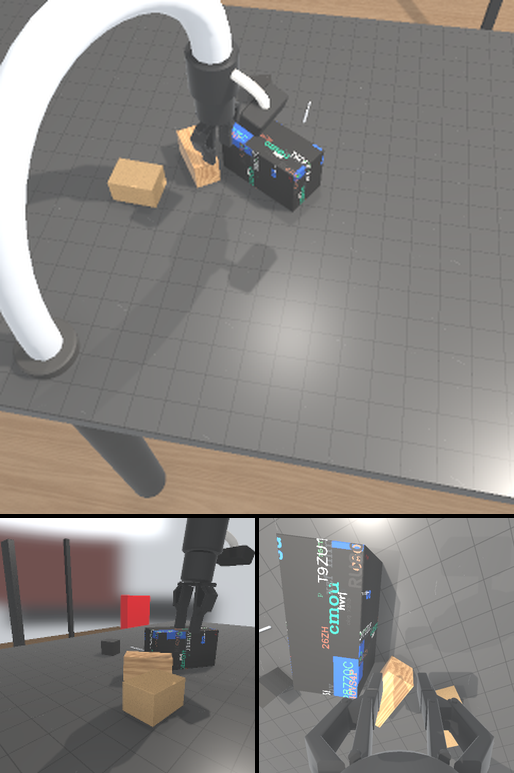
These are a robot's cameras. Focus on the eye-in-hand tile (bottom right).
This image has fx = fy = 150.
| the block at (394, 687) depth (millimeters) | 214 |
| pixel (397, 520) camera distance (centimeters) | 18 |
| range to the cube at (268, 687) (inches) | 10 |
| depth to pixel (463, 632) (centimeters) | 22 |
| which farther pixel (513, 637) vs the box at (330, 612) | pixel (513, 637) |
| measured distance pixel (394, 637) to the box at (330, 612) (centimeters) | 12 |
